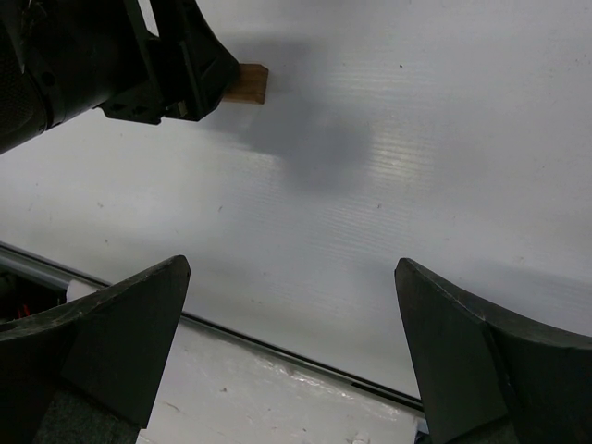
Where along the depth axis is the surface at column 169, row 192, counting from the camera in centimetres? 35.9cm.
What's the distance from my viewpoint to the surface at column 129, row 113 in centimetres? 23.7cm.
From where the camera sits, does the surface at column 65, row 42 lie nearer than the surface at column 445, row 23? Yes.
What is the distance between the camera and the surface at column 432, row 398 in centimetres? 10.7cm.
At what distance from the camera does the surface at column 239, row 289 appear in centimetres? 33.2cm.
